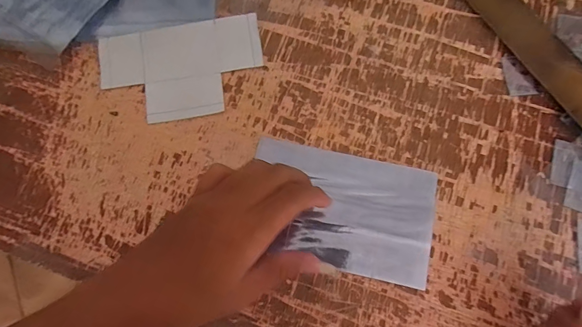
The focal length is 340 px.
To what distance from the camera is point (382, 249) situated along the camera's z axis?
302 mm

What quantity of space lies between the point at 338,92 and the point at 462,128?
0.126 m

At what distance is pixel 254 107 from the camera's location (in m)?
0.348

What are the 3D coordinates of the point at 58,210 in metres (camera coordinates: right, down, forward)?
(-0.219, 0.045, 0.323)

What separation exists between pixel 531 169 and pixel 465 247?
0.101 meters

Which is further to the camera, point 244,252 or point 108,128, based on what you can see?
point 108,128

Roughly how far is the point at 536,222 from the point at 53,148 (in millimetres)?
463

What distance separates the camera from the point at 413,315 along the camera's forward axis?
29.2 centimetres

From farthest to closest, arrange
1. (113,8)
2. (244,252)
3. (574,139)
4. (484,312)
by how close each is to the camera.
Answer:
(113,8)
(574,139)
(484,312)
(244,252)

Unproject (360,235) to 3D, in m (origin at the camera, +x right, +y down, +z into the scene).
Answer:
(0.061, 0.064, 0.305)

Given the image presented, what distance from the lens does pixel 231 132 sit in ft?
1.118

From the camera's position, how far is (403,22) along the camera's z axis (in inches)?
14.72

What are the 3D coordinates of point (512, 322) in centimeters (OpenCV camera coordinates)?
(18.6, 13.4, 28.8)

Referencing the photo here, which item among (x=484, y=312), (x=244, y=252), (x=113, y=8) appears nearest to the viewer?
(x=244, y=252)

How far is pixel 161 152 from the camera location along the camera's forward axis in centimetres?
33.6

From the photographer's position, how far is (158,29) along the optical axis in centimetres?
36.4

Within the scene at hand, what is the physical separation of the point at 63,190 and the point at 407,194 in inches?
12.75

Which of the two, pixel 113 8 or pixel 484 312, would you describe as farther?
pixel 113 8

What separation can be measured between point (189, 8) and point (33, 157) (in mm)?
219

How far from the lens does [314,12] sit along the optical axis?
1.244ft

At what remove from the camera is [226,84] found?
1.161ft

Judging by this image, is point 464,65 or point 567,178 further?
point 464,65

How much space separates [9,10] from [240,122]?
0.271m
